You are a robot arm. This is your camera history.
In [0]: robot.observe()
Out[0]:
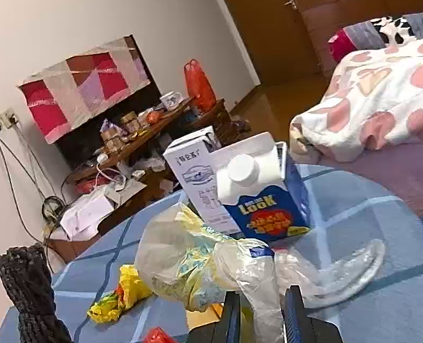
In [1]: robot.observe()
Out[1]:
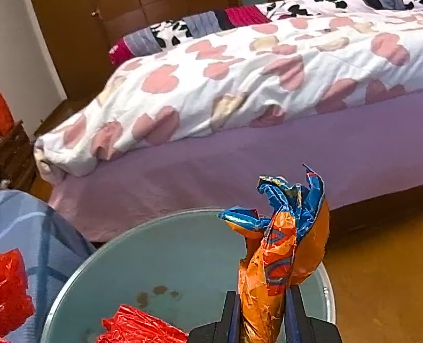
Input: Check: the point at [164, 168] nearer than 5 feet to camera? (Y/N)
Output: Y
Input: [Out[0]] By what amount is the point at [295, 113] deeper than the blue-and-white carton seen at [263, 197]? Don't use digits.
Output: Eight feet
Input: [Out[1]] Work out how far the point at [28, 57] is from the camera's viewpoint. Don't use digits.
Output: Ten feet
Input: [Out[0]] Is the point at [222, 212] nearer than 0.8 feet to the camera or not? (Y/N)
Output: N
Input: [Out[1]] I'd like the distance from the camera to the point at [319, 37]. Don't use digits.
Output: Three feet
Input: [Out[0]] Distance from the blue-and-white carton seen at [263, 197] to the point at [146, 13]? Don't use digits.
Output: Nine feet
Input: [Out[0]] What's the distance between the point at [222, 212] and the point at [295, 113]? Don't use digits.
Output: Eight feet
